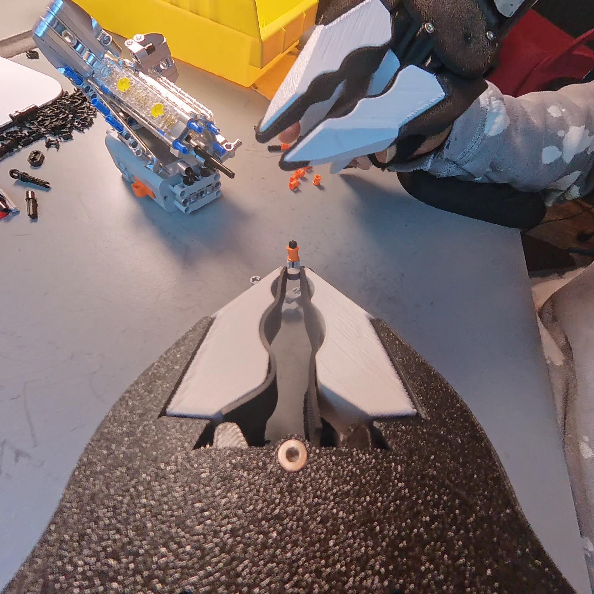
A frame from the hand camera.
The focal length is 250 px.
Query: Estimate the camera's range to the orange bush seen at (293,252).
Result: 144 mm.
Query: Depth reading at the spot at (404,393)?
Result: 69 mm.
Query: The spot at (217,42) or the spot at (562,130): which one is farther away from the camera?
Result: The spot at (217,42).
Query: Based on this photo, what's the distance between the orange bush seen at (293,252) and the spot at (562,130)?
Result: 309 mm.
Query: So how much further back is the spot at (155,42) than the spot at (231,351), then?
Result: 107 mm.
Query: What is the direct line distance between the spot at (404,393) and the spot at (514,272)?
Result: 272 mm.
